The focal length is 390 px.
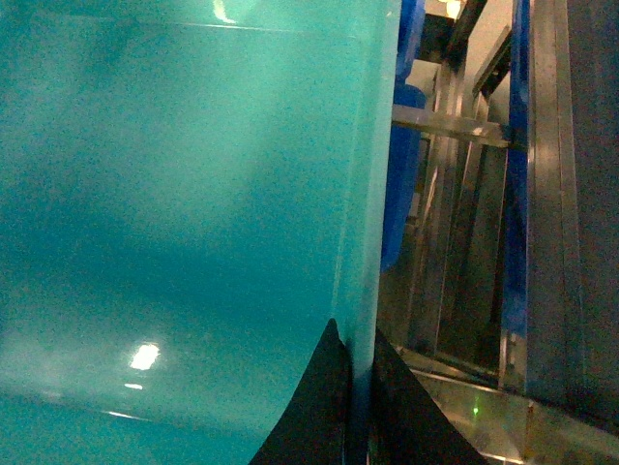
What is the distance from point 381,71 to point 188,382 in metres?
0.149

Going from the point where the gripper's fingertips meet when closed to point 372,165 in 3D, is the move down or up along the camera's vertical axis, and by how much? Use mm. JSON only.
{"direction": "up", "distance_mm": 41}

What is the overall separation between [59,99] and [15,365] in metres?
0.148

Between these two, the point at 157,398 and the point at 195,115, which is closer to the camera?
the point at 157,398

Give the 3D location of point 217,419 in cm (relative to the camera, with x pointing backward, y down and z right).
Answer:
(-16.5, 7.7, -4.3)

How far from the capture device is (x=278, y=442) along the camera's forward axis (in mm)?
63

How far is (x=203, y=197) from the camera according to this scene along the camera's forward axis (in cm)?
20.0

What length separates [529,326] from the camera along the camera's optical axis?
274 mm

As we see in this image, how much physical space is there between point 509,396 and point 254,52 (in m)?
0.253

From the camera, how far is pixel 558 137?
34.1 centimetres

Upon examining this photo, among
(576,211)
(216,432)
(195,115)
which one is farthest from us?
(576,211)

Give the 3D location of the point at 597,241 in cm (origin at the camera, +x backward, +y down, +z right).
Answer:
(-29.1, 0.2, 20.9)

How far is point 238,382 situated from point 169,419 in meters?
0.032

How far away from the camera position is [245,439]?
0.527ft

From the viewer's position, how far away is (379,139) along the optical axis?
0.091 meters

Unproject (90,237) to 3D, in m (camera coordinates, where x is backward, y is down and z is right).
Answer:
(-0.199, -0.001, -0.117)

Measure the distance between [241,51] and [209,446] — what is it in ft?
0.668

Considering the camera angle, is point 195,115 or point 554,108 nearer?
point 195,115

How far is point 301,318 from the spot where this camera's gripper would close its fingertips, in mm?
78

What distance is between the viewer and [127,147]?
21.2cm

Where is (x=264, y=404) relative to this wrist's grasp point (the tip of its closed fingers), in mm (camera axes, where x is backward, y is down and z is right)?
(-65, 48, -32)

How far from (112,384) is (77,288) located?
5.2 cm

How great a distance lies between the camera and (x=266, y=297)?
18.1 cm

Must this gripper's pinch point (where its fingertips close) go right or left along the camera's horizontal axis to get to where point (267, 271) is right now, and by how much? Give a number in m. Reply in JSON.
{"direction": "left", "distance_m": 0.033}

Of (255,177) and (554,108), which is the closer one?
(255,177)

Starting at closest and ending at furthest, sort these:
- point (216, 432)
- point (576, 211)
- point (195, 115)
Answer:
point (216, 432)
point (195, 115)
point (576, 211)

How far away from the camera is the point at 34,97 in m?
0.227
